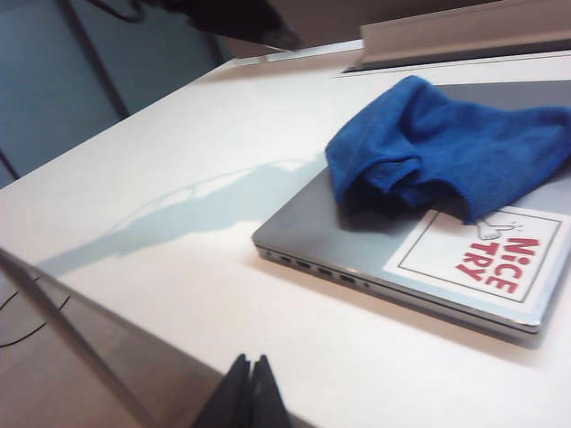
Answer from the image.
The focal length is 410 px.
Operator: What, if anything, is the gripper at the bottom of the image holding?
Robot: Nothing at all
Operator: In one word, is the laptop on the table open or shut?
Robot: Shut
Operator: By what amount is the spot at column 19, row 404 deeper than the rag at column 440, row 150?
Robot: 99.3 cm
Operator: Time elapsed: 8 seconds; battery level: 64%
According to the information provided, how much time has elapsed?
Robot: The time elapsed is 8 seconds.
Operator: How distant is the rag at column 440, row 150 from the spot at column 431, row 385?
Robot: 20.8 cm
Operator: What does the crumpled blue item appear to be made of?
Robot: Soft fabric
